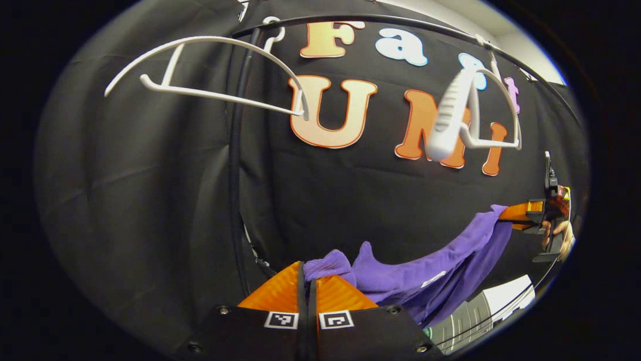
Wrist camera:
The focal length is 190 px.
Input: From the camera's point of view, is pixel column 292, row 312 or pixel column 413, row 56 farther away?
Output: Pixel column 413, row 56.
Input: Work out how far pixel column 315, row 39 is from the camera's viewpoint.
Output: Around 20.4 in.
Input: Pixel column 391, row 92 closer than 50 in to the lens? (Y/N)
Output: Y.
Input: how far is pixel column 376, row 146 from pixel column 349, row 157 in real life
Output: Around 4.2 in.
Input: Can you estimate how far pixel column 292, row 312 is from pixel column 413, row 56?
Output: Around 33.4 in.
